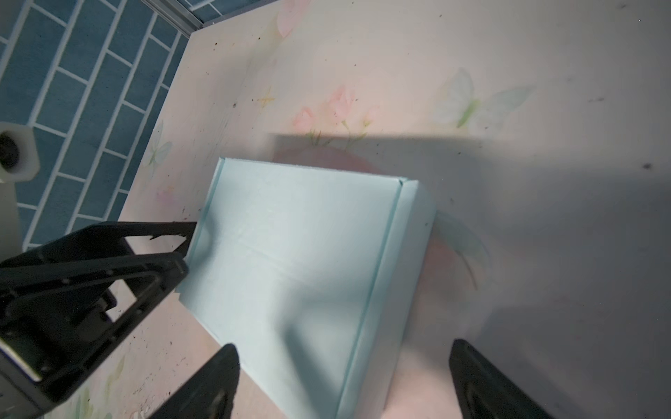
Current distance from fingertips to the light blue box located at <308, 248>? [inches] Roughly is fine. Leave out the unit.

2

